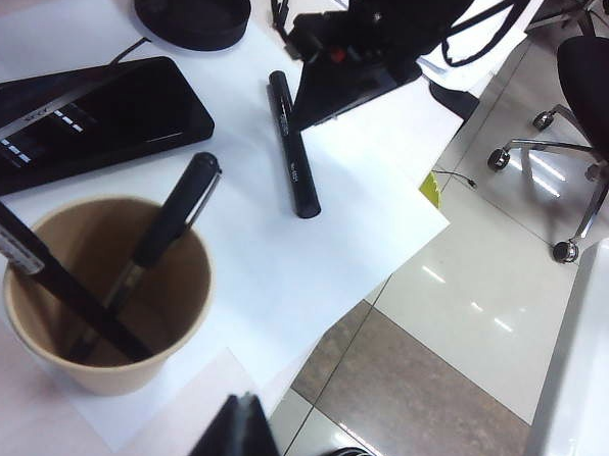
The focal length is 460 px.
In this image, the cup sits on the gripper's left.
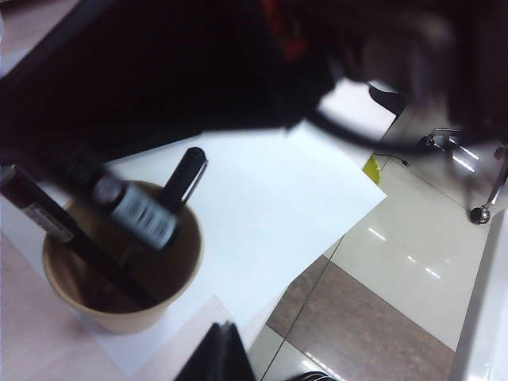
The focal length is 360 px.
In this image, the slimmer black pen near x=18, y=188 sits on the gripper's left.
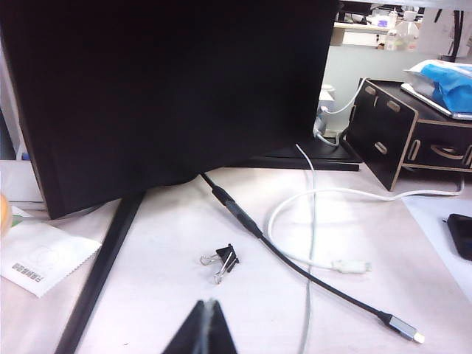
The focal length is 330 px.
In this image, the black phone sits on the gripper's right.
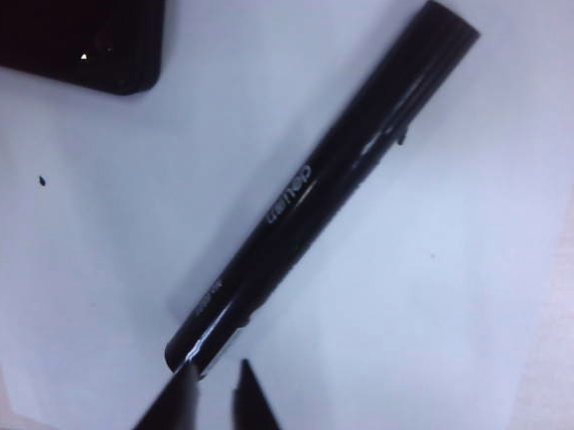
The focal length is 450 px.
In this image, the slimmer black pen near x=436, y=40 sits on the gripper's right.
